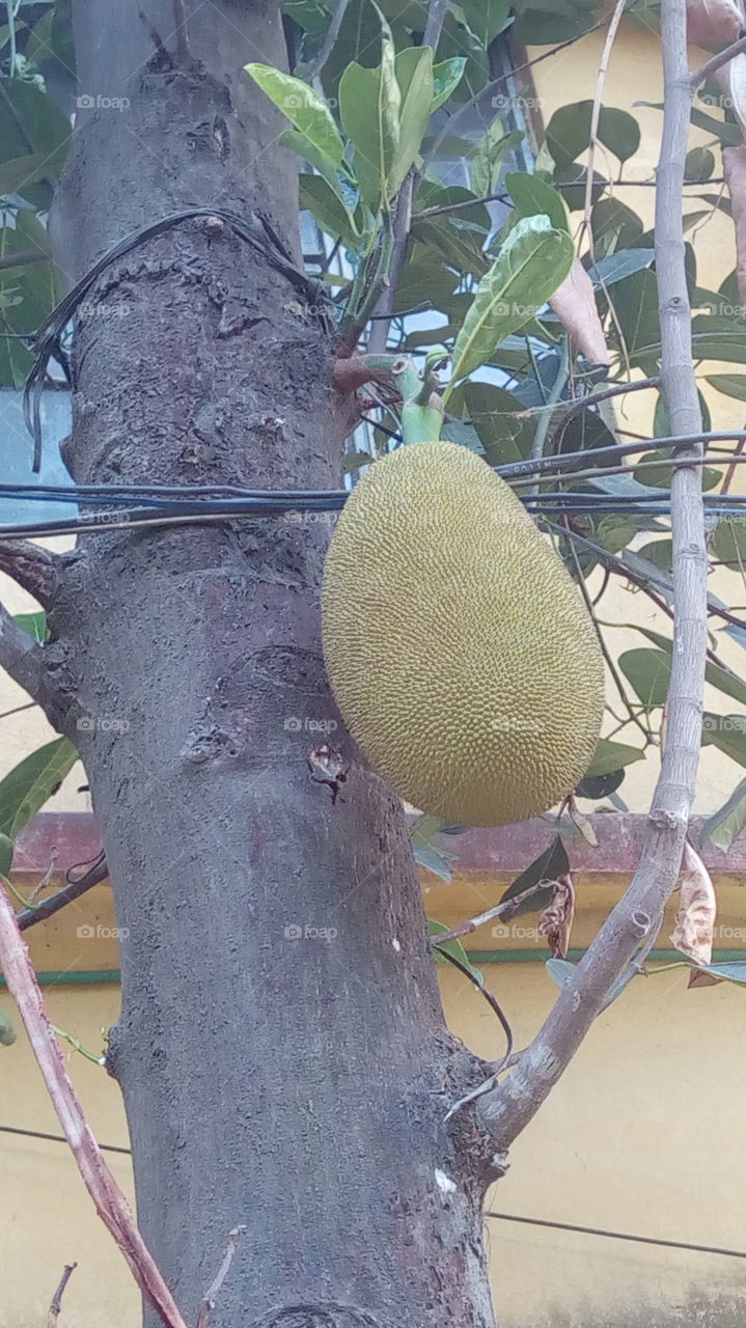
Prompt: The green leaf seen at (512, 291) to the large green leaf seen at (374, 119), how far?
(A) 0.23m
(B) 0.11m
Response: A

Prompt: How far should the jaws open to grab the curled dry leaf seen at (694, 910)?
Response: 0.03m

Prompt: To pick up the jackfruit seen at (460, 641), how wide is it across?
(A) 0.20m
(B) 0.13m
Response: A

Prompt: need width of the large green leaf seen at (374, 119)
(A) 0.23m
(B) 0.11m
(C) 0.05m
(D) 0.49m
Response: C

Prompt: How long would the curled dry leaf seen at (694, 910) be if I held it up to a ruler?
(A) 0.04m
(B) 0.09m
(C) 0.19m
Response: B

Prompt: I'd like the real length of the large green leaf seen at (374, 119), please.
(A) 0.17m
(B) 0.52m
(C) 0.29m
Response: A

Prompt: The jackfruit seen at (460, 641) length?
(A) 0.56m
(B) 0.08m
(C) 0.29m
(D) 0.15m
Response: C

